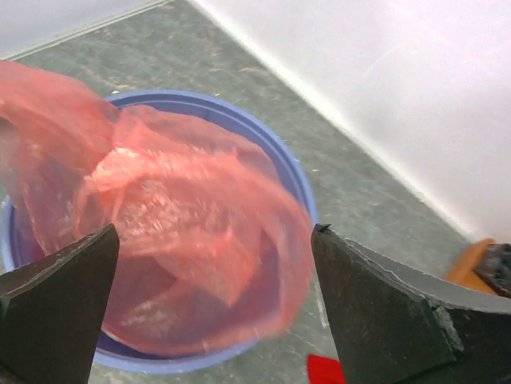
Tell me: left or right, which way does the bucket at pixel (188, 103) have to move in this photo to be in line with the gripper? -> Right.
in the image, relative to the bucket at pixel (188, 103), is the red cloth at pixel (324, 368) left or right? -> Right.
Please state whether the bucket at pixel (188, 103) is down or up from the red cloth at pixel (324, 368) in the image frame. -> Up.
